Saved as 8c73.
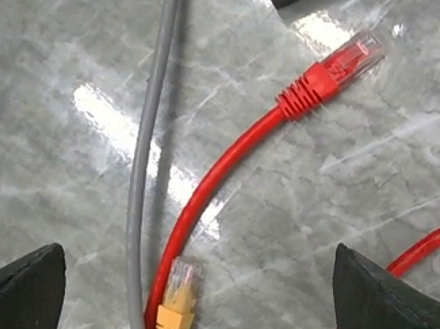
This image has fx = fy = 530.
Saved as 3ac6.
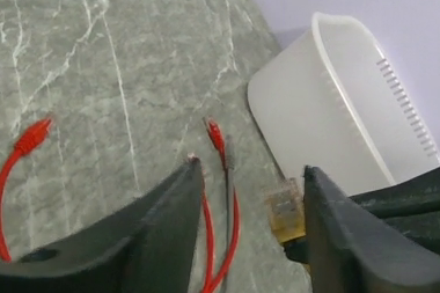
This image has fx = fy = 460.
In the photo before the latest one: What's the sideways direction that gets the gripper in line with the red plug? right
